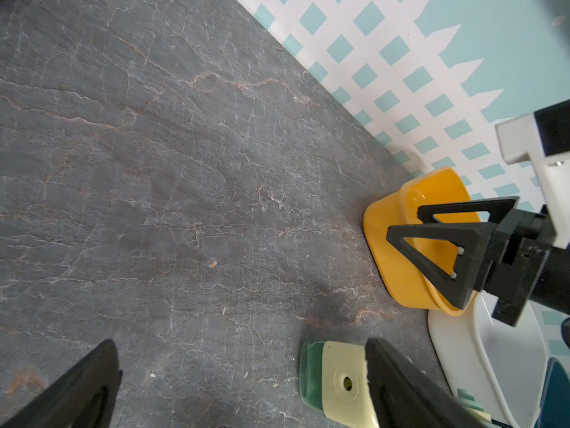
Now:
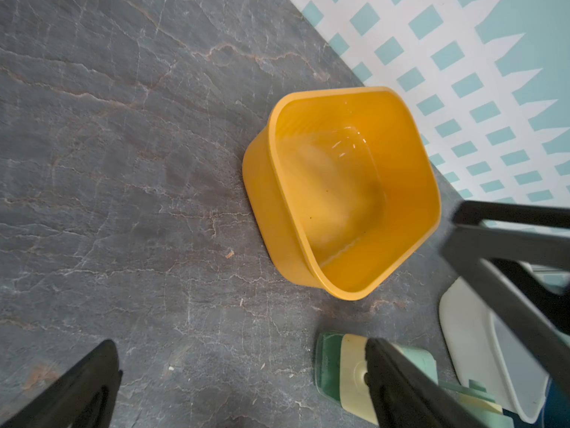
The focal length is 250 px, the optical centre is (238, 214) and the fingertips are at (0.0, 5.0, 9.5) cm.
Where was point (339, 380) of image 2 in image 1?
[321, 387]
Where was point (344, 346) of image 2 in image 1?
[325, 353]
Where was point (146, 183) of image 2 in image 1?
[132, 198]
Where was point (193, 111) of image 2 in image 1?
[178, 132]
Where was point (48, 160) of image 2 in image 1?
[40, 177]
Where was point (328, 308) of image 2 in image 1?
[313, 318]
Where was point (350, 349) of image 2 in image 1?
[331, 356]
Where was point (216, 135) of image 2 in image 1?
[200, 153]
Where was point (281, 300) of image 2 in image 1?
[264, 309]
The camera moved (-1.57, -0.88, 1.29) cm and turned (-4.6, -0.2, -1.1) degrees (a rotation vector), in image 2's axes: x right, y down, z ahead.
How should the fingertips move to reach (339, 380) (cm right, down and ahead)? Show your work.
In image 1: (321, 387)
Lens distortion: small
Corrected for the turn = (321, 387) rotated by (4.6, 0.2, 1.1) degrees = (315, 360)
Disparity in x = 315 - 339 = -24 px
Pixels from centre = 315 - 238 = 77 px
Depth = (focal length × move right - pixels from centre × move ahead) / disparity = (250 × (-1.57) - 77 × 1.29) / (-24) = (-392.5 - 99.33) / (-24) = -491.83 / (-24) = 20.5 cm
Right of the camera ≈ 8.3 cm
Down from the camera ≈ 12.8 cm
From the fingertips = (right, down, depth) - fingertips = (8.3, 12.8, 20.5) - (0.0, 5.0, 9.5) = (8.3, 7.8, 11.0) cm
If I closed now, would that point be between the fingertips? no
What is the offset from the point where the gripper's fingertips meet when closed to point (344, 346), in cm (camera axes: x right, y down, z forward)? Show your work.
In image 1: (325, 353)
Lens distortion: small
Corrected for the turn = (325, 353) rotated by (4.6, 0.2, 1.1) degrees = (320, 329)
Disparity in x = 320 - 344 = -24 px
Pixels from centre = 320 - 238 = 82 px
Depth = (focal length × move right - pixels from centre × move ahead) / disparity = (250 × (-1.57) - 82 × 1.29) / (-24) = (-392.5 - 105.78) / (-24) = -498.28 / (-24) = 20.8 cm
Right of the camera ≈ 8.8 cm
Down from the camera ≈ 10.3 cm
From the fingertips = (right, down, depth) - fingertips = (8.8, 10.3, 20.8) - (0.0, 5.0, 9.5) = (8.8, 5.3, 11.3) cm
If I closed now, would that point be between the fingertips? no
